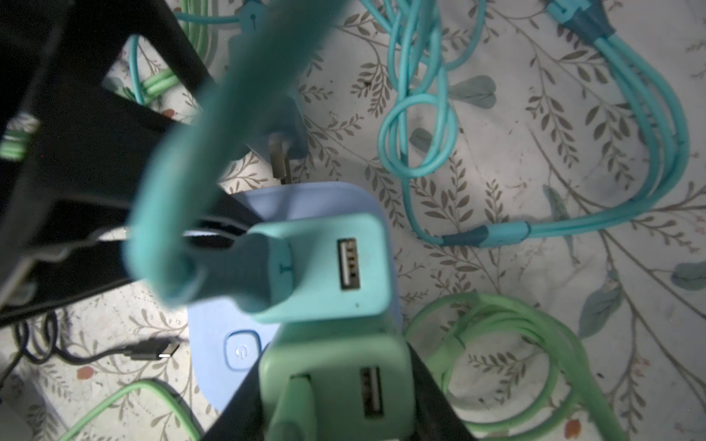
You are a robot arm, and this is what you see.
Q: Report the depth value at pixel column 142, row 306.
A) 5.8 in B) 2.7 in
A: A
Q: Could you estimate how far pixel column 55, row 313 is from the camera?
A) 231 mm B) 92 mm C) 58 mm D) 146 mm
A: D
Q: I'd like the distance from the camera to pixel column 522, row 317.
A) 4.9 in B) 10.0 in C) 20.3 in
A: A
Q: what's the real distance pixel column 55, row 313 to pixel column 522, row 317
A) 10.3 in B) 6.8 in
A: A
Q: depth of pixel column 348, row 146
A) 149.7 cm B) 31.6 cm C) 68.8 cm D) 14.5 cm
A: D
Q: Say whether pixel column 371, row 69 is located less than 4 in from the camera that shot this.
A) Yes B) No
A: B
